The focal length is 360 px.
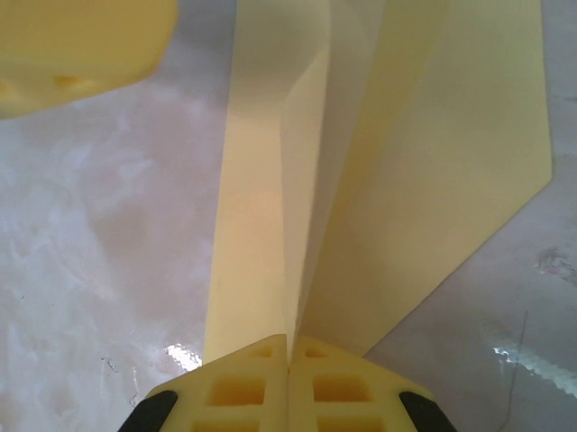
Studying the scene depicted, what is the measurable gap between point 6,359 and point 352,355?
5.30 inches

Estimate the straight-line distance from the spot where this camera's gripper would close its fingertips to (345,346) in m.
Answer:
0.01

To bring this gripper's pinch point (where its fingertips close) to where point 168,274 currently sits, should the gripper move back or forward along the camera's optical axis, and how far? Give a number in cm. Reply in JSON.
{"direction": "forward", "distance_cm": 2.4}

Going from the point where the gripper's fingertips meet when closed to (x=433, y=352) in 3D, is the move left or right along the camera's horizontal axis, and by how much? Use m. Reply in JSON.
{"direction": "right", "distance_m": 0.036}

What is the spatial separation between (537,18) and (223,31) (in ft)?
0.33

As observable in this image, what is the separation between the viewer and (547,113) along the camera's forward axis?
9.2 cm

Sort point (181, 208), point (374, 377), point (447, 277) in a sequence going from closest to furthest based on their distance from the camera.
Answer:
point (374, 377), point (447, 277), point (181, 208)

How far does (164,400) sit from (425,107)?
0.316 ft

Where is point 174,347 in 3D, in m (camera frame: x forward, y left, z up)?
(0.112, 0.036, -0.041)

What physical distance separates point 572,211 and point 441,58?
0.05 meters

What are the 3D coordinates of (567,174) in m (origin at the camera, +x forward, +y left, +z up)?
(0.088, -0.070, 0.011)

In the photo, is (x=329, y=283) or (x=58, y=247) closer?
(x=329, y=283)

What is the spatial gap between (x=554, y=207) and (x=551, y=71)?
1.46 inches

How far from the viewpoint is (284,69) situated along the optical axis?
0.12m

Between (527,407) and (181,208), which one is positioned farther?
(181,208)

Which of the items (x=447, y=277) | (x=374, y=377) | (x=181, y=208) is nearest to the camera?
(x=374, y=377)

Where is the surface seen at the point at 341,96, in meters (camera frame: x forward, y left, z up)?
(0.109, -0.016, 0.038)

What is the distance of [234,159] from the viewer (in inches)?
4.62

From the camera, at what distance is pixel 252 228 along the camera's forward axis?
0.11m

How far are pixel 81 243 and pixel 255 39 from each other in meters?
0.10

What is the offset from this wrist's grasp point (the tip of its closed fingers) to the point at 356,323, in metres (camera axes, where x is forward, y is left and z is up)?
(0.003, -0.018, 0.007)

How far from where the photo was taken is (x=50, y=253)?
0.14 meters

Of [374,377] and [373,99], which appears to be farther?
[373,99]

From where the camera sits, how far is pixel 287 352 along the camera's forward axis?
0.08 metres

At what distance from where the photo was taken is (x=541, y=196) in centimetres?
8.9

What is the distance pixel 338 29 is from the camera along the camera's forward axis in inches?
4.45

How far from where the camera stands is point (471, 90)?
0.10 m
